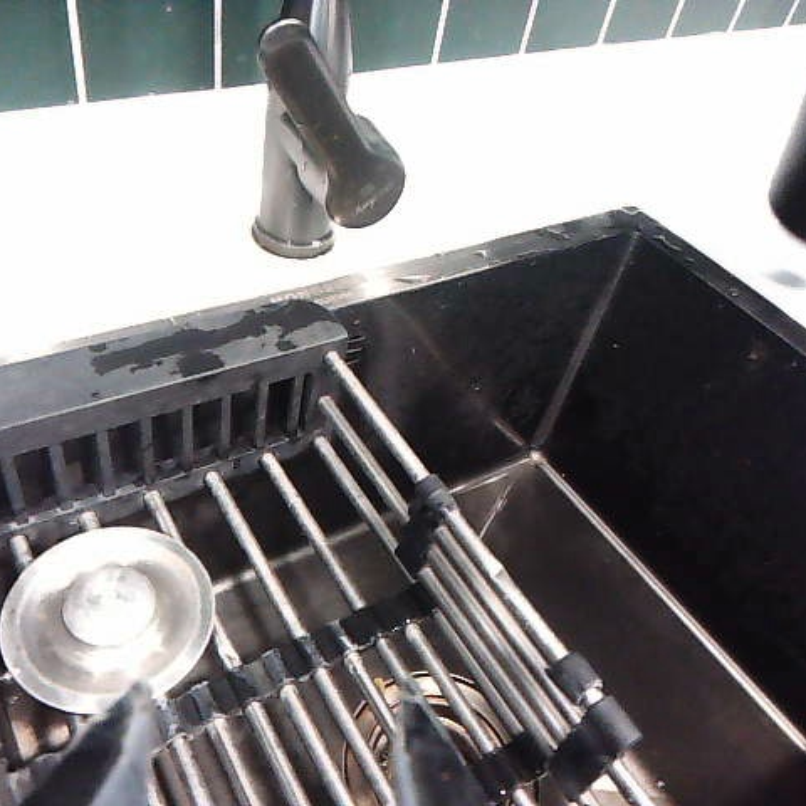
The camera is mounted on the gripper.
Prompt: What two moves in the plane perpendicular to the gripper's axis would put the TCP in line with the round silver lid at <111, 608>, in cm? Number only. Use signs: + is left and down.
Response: 9.0, 14.7

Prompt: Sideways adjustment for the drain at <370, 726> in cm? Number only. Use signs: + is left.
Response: -1.7

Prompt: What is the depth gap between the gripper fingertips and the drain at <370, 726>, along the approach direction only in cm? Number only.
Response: 15.7

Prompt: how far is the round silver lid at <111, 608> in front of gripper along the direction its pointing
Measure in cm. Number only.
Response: 16.9

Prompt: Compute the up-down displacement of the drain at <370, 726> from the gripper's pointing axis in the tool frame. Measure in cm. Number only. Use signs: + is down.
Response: 20.2

